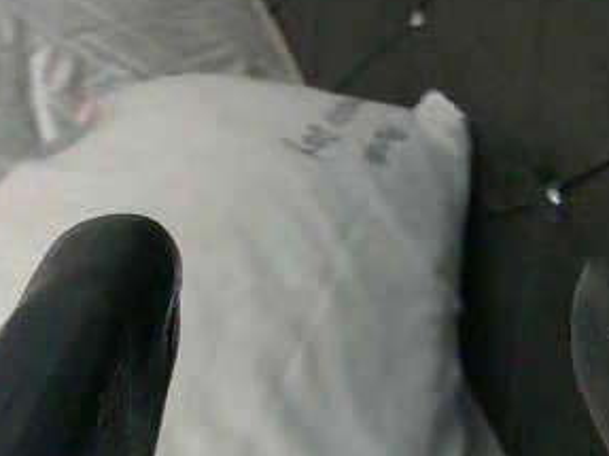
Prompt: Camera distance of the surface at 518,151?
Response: The surface at 518,151 sits about 24.7 inches away.

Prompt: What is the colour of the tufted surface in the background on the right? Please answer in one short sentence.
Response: The tufted surface is very dark, close to black.

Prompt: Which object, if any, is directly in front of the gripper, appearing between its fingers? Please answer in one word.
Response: Pillow

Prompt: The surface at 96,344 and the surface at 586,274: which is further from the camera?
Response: The surface at 586,274 is the farther one.

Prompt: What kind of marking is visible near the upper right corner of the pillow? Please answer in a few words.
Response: Faint, dark, blurry lettering

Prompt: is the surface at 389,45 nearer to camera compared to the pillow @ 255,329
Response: no

